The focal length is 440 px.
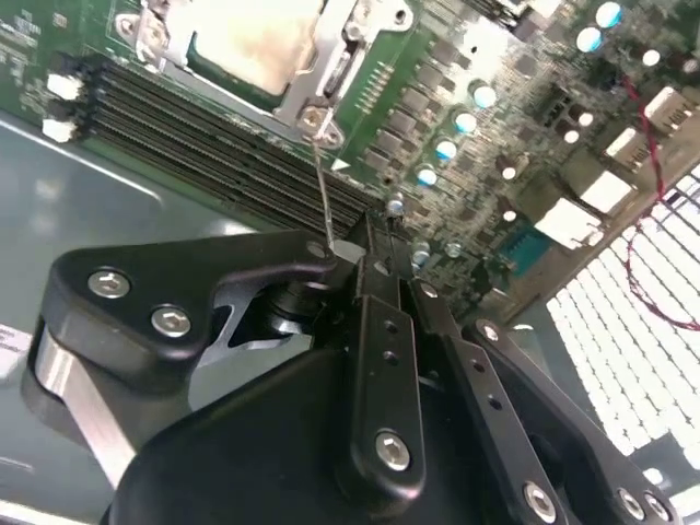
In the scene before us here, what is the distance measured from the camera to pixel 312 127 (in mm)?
187

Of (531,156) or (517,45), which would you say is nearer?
(517,45)

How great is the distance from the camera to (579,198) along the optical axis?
18.0 cm

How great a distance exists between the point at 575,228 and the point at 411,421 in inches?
5.79

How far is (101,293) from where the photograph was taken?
0.220 ft

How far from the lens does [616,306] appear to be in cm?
16.2

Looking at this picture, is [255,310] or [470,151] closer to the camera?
[255,310]

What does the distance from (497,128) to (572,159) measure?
0.036 m

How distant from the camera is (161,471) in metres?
0.052

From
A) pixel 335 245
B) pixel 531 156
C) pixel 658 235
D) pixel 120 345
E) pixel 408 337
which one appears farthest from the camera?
pixel 531 156

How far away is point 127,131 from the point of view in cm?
19.6

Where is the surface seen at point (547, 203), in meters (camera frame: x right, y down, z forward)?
(0.084, -0.024, 0.183)

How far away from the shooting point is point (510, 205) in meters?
0.201

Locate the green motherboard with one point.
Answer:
[461,98]

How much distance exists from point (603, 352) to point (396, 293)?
0.097m

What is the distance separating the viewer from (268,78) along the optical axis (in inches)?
6.85

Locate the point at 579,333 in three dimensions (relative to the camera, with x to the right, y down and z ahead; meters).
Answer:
(0.093, 0.029, 0.172)
